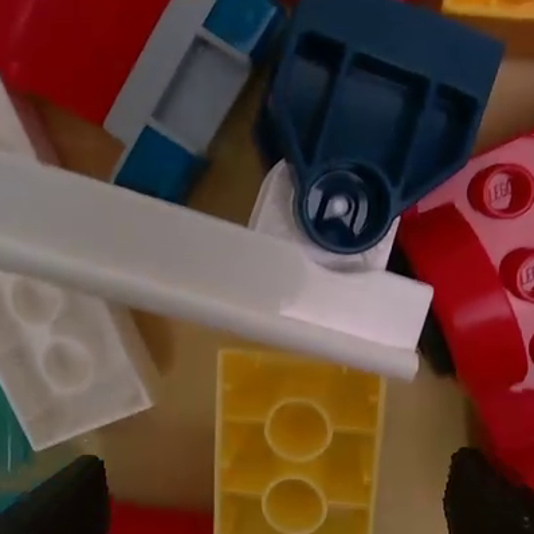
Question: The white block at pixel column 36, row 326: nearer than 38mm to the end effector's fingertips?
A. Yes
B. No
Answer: B.

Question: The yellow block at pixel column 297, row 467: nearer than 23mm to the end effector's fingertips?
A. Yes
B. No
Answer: A.

